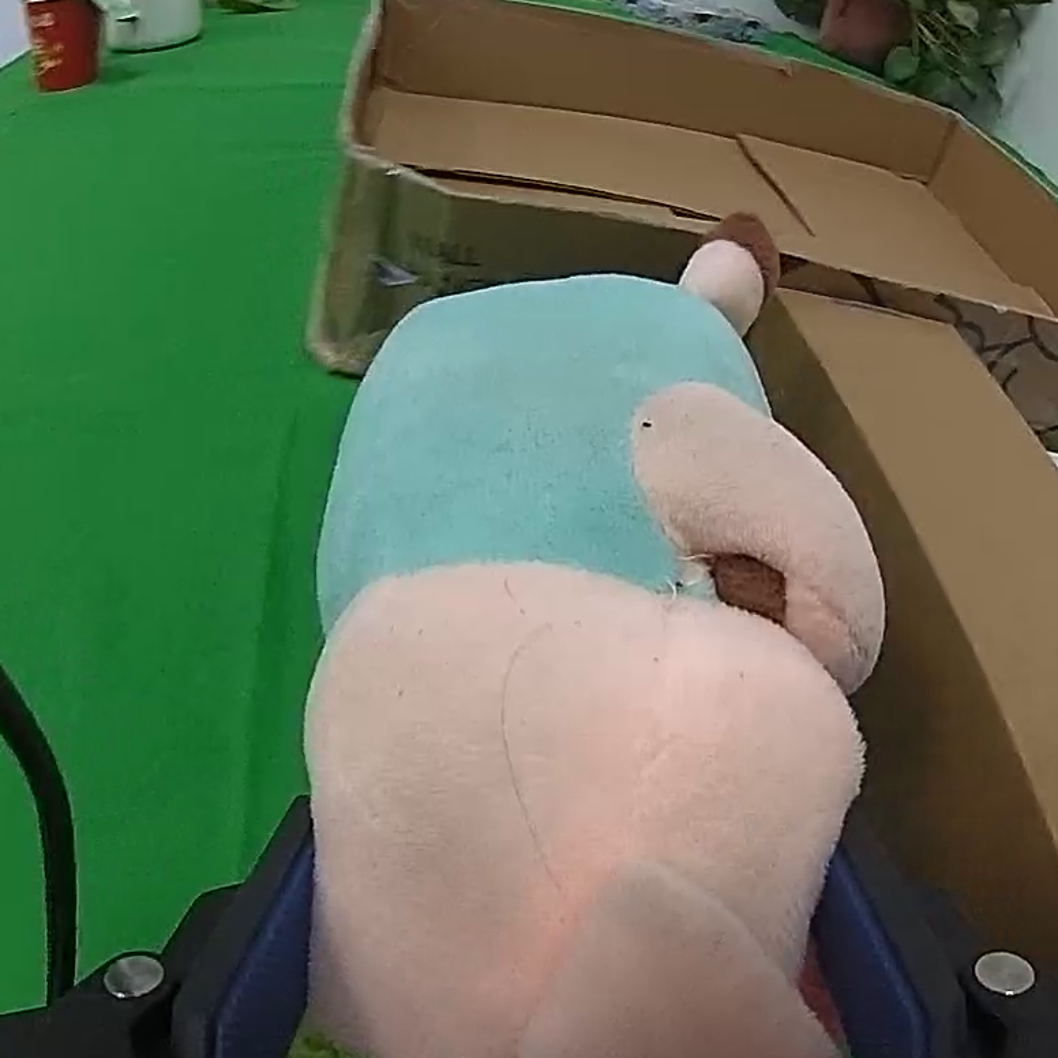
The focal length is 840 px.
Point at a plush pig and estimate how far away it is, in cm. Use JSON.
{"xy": [567, 705], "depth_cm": 9.4}
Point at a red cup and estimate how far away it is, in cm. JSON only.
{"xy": [62, 36], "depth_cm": 49.7}
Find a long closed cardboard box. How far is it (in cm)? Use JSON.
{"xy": [1002, 678], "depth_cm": 17.2}
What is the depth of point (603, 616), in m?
0.101
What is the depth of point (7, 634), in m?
0.207
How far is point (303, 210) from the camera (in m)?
0.400
